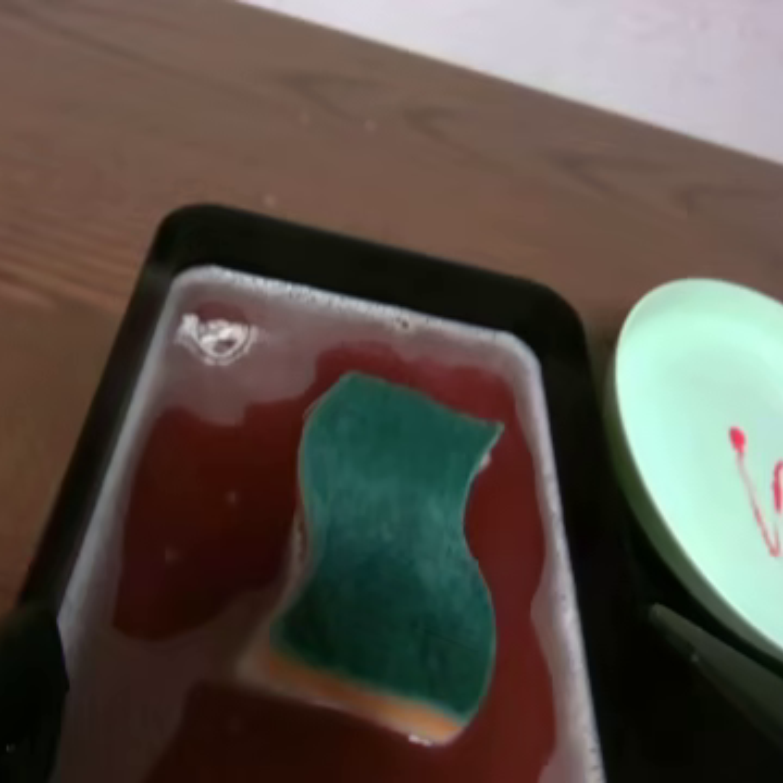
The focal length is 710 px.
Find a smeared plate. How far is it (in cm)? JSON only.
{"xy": [781, 477], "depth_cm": 31.4}
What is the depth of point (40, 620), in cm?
9.2
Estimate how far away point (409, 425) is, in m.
0.266
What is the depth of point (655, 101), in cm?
56.4
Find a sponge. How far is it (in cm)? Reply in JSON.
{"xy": [375, 642], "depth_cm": 21.4}
